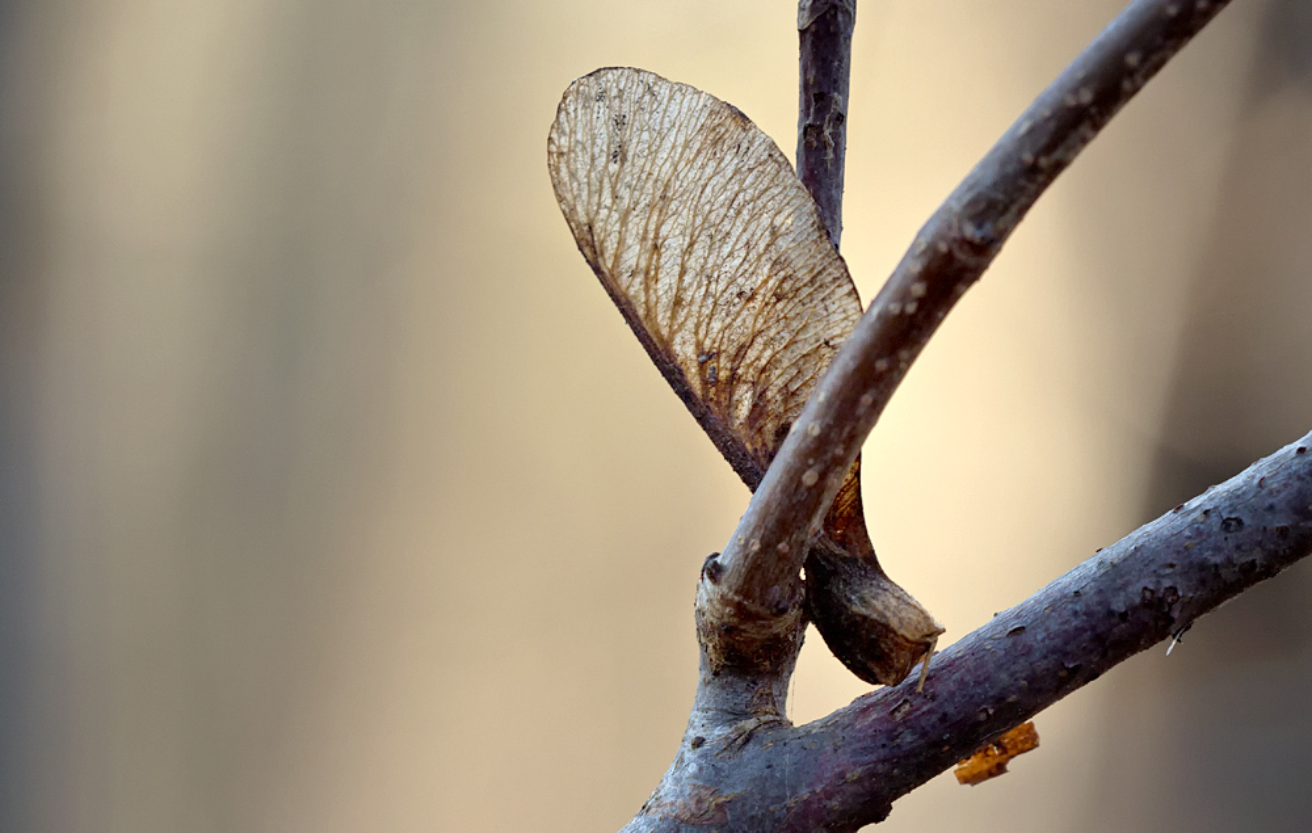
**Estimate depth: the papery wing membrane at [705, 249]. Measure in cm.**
5.7

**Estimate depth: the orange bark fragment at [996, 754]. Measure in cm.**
6.5

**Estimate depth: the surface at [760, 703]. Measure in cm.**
6.0

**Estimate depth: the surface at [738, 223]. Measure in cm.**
5.6

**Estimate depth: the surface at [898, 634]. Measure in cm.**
5.5

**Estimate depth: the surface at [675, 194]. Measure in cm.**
5.7

